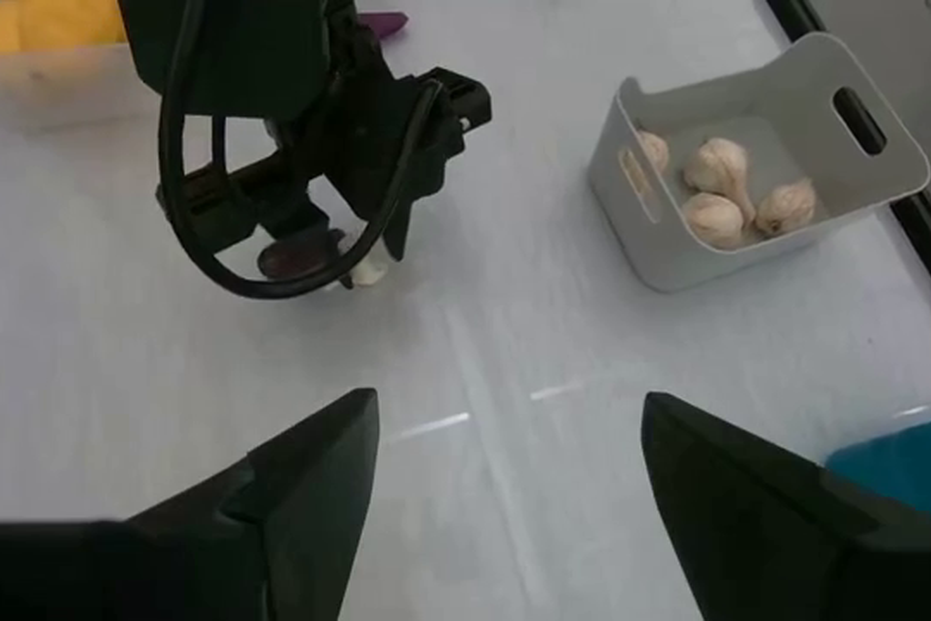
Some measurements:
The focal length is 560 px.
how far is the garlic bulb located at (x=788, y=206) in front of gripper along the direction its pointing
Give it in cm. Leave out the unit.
31.3
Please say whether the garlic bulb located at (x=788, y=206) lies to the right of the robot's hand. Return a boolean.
true
